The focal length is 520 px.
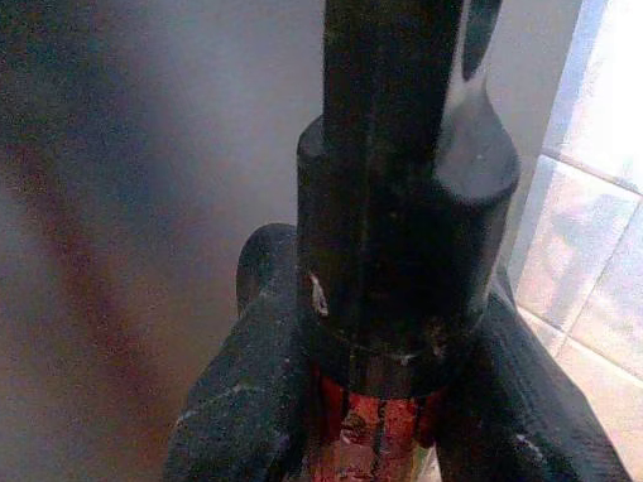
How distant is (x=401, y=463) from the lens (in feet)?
0.251

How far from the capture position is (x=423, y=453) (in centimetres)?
7.7

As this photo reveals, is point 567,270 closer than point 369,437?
No

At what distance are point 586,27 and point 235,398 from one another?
18.35 inches

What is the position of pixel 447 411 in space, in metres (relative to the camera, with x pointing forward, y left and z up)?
(0.071, -0.018, -0.024)

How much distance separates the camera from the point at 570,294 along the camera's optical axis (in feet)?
1.881

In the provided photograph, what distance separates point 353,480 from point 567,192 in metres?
0.501

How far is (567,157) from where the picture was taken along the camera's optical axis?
1.603 feet

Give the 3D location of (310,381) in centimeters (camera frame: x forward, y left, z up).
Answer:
(6.7, 0.2, -1.9)

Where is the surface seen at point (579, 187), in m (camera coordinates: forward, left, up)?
(0.496, -0.254, 0.053)

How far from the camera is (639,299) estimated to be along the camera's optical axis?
0.513 metres

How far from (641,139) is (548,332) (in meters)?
0.285

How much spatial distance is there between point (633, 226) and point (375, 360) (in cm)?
50.7

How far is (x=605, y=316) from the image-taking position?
21.79 inches

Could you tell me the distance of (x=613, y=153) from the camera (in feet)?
1.490

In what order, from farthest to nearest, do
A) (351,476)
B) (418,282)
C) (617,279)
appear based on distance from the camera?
(617,279)
(351,476)
(418,282)

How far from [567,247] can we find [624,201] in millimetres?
87

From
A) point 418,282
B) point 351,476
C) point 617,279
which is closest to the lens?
point 418,282

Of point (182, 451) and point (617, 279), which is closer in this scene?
point (182, 451)

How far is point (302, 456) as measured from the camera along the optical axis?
2.43 inches

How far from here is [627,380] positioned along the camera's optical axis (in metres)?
0.580

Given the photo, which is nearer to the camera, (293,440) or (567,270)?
(293,440)
